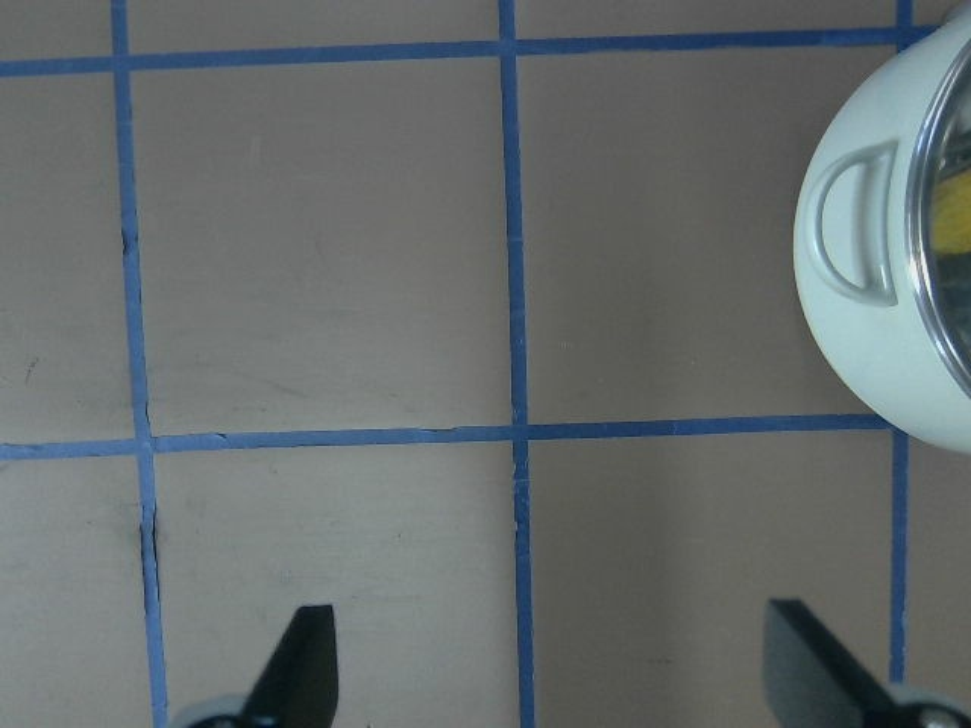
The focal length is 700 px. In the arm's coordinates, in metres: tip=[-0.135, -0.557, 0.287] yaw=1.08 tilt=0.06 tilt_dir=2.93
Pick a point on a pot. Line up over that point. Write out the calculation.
Pot: pixel (885, 197)
Going straight down, the gripper lands at: (517, 435)
Offset right in the image ≈ 0.164 m
Offset up in the image ≈ 0.124 m
Image right, in the arm's axes = (cos(yaw), sin(yaw)) = (cos(1.08), sin(1.08)) = (0.471, 0.882)
Image up, in the arm's axes = (-sin(yaw), cos(yaw)) = (-0.882, 0.471)
Move = offset right × image right + offset up × image up = 0.164 × (0.471, 0.882) + 0.124 × (-0.882, 0.471) = (-0.032, 0.203) m
Goal = tip + move = (-0.135, -0.557) + (-0.032, 0.203) = (-0.167, -0.354) m
Distance to move = √((-0.032)² + 0.203²) = 0.206 m
Lined up before the move (within 0.02 m)? 0.206 ≥ 0.02, so no
